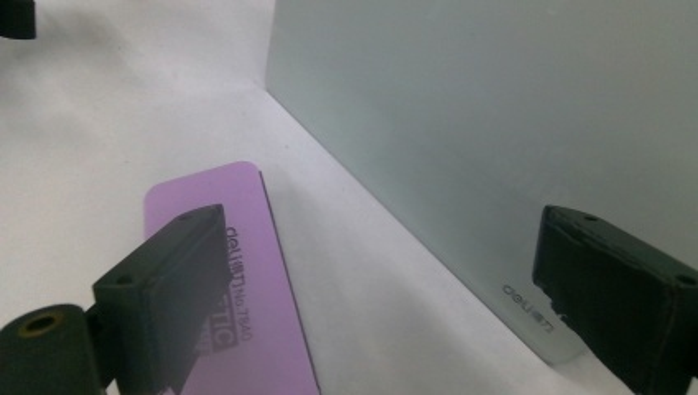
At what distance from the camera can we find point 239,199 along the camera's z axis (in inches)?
5.86

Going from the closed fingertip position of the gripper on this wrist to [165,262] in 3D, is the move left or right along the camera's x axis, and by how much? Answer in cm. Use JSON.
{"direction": "left", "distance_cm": 4.3}

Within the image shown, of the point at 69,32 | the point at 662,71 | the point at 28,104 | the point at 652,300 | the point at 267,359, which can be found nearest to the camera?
the point at 652,300

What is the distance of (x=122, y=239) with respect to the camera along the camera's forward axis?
0.172 metres

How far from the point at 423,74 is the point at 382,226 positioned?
0.234 ft

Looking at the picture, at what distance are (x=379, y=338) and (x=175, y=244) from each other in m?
0.098

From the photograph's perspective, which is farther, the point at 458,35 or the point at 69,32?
the point at 69,32

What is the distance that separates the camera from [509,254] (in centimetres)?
13.4

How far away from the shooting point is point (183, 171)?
7.67 inches

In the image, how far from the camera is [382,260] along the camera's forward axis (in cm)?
16.3

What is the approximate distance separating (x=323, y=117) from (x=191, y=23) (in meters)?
0.165

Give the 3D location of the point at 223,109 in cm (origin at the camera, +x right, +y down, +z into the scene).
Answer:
(-7.8, -5.4, 22.2)

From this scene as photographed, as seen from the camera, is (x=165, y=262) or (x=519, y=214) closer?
(x=165, y=262)

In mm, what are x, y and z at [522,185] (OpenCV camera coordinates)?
(60, -4, 123)

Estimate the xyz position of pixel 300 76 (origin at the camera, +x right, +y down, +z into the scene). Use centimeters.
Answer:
(-2.7, -6.7, 19.8)

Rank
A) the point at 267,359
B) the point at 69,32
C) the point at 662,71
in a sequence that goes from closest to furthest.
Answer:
the point at 662,71 → the point at 267,359 → the point at 69,32

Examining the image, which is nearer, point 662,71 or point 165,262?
point 165,262

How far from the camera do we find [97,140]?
209 millimetres

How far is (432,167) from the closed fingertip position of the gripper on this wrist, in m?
0.049

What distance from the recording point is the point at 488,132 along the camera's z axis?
0.127 m

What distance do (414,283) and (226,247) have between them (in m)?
0.091

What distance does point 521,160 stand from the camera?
0.397ft

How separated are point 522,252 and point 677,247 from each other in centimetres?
4.3

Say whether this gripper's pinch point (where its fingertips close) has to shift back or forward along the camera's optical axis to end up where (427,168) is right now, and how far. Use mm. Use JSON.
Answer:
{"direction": "forward", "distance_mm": 39}

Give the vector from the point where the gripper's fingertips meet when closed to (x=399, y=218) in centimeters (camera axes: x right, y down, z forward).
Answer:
(1.6, 0.4, 6.0)

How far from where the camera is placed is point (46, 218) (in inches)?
7.09

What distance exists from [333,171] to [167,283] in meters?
0.133
